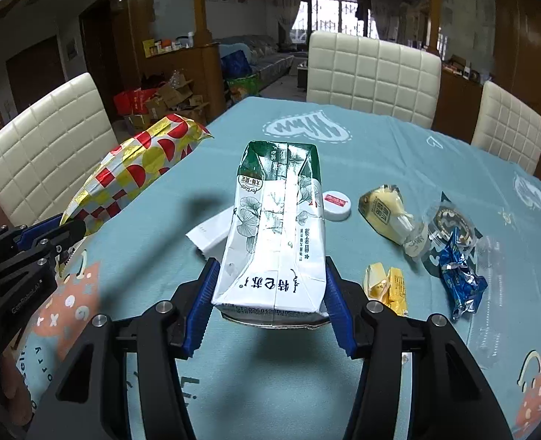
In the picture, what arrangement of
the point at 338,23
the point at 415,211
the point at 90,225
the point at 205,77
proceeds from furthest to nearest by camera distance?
the point at 338,23
the point at 205,77
the point at 415,211
the point at 90,225

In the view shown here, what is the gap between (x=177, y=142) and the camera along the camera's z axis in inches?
7.62

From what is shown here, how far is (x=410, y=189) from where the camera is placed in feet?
0.94

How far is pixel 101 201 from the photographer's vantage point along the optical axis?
14.9 cm

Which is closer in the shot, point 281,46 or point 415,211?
point 415,211

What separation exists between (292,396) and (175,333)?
0.12 meters

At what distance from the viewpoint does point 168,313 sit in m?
0.07

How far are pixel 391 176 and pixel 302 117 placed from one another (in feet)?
0.78

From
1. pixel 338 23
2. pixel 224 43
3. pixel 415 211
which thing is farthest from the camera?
pixel 338 23

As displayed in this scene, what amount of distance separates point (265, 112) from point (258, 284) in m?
0.46

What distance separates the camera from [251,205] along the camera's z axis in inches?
4.80

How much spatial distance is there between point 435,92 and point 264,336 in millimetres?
702

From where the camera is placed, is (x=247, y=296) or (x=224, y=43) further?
(x=224, y=43)

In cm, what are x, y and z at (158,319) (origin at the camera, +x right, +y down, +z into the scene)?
(-3.8, 3.4, 6.6)

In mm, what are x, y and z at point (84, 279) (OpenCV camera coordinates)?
(-215, 73, 194)

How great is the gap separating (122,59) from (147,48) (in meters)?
0.36

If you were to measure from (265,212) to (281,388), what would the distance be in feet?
0.43

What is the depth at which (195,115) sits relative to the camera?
77.74 inches

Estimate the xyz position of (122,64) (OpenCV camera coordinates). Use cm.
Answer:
(-171.9, -176.9, 174.9)

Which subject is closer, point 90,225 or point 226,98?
point 90,225

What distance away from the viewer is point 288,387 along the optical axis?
13.8 cm

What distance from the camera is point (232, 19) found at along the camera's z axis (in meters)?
2.91

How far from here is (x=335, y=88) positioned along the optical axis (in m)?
0.56
